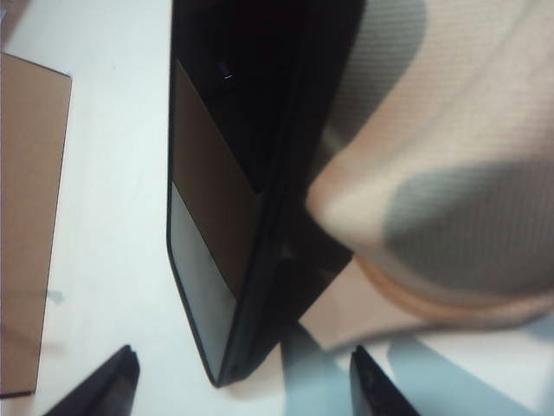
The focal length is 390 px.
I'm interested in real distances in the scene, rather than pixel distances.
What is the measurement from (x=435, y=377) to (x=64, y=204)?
34.9 centimetres

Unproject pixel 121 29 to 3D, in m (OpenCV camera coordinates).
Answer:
(-0.134, -0.149, 0.332)

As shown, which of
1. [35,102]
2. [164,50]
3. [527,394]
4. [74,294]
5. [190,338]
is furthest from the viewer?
[35,102]

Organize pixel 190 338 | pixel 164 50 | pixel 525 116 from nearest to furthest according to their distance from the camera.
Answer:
pixel 525 116 → pixel 190 338 → pixel 164 50

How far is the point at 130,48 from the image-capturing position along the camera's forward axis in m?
0.310

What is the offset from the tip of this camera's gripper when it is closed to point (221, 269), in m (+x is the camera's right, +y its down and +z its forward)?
(-0.010, -0.017, 0.030)

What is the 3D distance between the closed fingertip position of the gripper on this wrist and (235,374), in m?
0.058

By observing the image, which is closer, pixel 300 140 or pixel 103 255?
pixel 300 140

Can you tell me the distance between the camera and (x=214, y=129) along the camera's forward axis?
0.373 feet

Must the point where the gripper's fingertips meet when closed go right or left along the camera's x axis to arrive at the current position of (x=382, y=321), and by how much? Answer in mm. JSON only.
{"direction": "right", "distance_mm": 41}

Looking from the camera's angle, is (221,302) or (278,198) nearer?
(278,198)

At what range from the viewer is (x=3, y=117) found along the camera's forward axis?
1.164 feet

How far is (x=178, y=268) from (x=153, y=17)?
0.666 feet

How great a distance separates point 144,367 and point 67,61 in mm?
361

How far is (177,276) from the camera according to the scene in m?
0.189

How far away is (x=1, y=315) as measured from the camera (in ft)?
1.053

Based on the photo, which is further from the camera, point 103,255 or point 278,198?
point 103,255

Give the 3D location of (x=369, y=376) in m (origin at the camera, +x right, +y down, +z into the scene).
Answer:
(0.021, 0.040, 0.093)

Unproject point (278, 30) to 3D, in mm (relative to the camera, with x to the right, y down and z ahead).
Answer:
(-1, -34, 77)

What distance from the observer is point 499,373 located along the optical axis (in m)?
0.099

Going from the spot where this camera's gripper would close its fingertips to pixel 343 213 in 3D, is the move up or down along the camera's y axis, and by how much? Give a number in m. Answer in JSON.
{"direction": "up", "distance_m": 0.036}

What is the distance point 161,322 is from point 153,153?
106 millimetres

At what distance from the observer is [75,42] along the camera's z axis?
42.0cm

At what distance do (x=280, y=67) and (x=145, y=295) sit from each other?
189 millimetres

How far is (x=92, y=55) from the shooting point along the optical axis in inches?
14.74

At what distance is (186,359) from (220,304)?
78mm

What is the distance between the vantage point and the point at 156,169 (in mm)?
248
